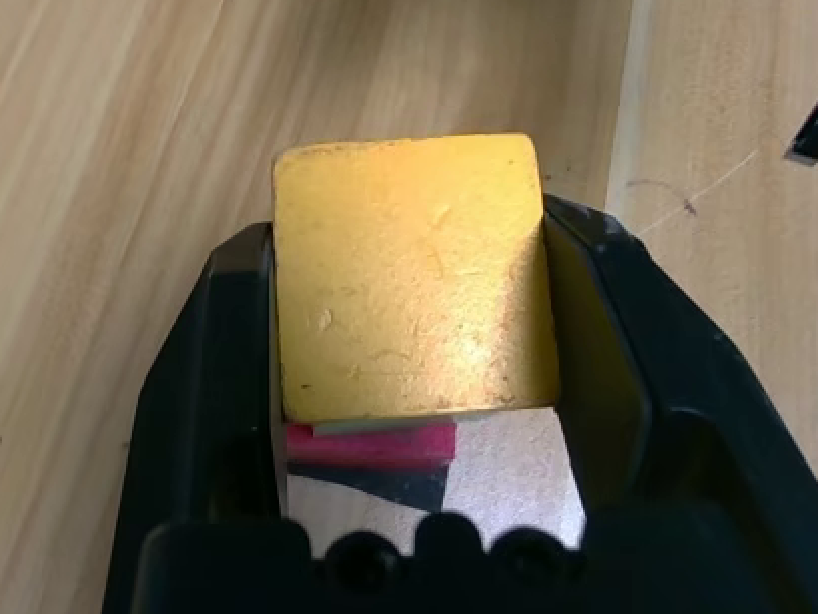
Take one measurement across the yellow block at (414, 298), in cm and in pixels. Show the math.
Actual size: about 4.1 cm
Endpoints: (406, 142), (421, 416)
Size in the image = sqrt((421 - 406)^2 + (416 - 142)^2) = 274 px
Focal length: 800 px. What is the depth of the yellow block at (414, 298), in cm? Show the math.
Depth = focal length * actual size / size in the image = 800 * 4.1 / 274 = 12.0 cm
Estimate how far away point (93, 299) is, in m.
0.232
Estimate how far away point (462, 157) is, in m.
0.121
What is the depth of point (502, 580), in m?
0.058
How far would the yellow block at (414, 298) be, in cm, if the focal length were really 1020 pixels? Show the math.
Depth = focal length * actual size / size in the image = 1020 * 4.1 / 274 = 15.3 cm
